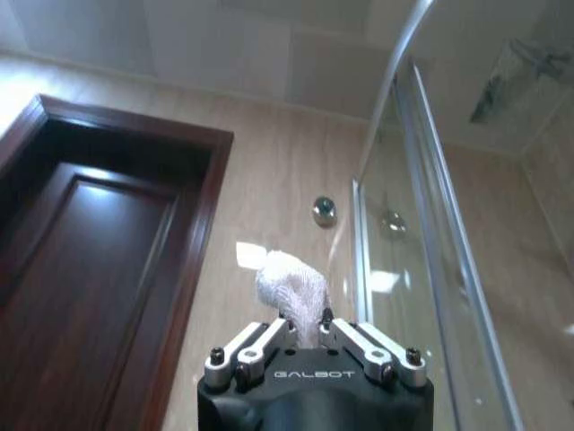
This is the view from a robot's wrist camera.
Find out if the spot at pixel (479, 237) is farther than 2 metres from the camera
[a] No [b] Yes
[a]
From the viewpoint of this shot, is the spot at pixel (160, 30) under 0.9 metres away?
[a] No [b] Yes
[a]
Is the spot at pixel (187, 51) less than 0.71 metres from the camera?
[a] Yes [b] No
[b]
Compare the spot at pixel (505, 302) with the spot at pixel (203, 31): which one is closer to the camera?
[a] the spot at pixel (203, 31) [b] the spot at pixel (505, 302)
[b]
